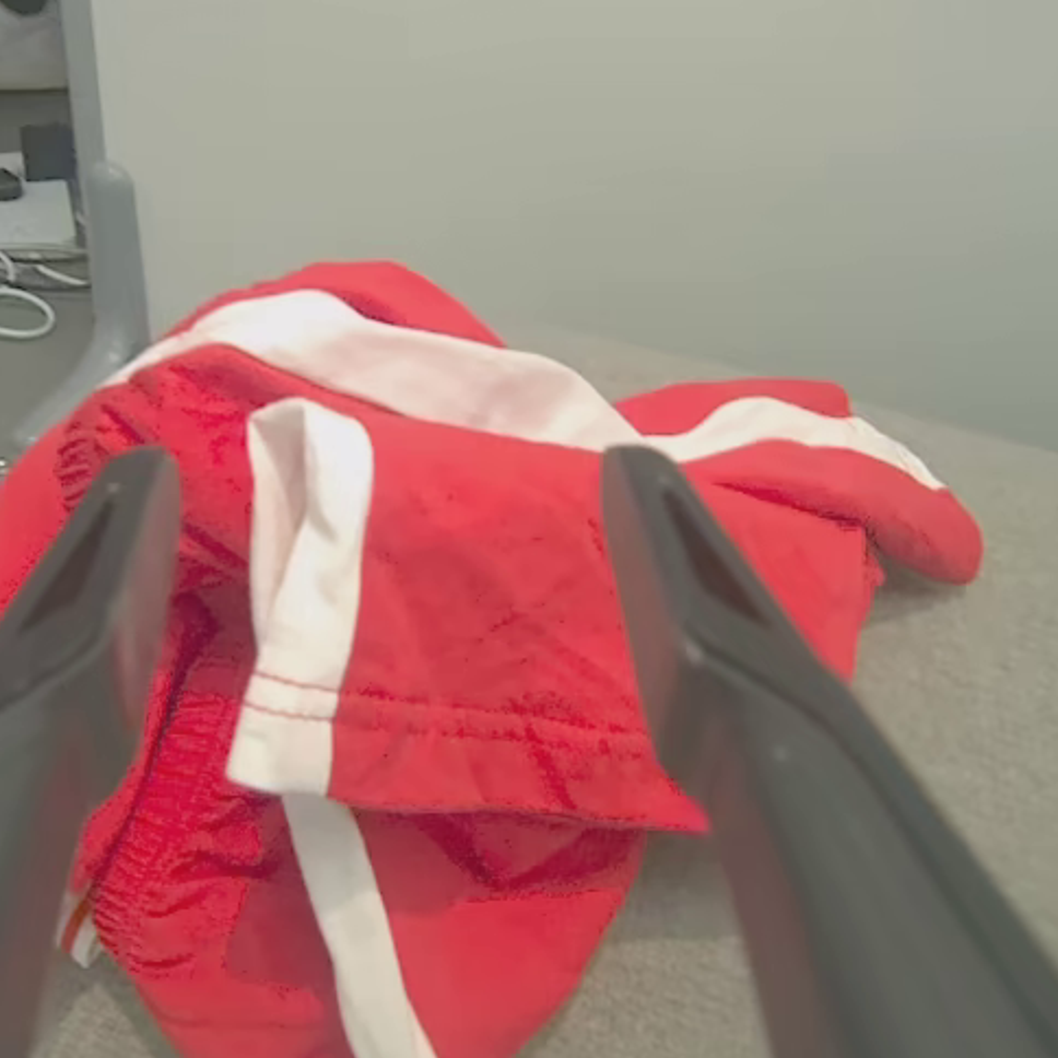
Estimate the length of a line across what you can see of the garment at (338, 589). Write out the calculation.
Actual size: about 14.7 cm
Edge pixels: (116, 377), (635, 872)
Size in the image = sqrt((635 - 116)^2 + (872 - 377)^2) = 717 px
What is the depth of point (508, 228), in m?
0.745
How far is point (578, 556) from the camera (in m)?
0.201
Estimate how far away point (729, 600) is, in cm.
8.3
